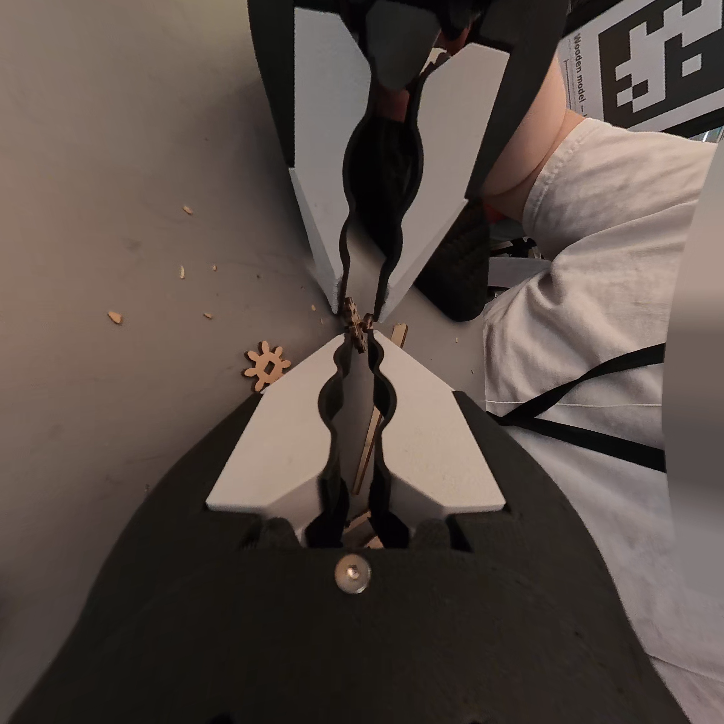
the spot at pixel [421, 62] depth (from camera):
11.9 cm
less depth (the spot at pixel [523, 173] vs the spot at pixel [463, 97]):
the spot at pixel [463, 97]
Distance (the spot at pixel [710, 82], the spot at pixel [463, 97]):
68.5 cm
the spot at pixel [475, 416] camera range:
8.6 cm
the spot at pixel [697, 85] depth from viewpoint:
46.0 cm
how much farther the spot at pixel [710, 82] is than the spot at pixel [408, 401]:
36.0 cm
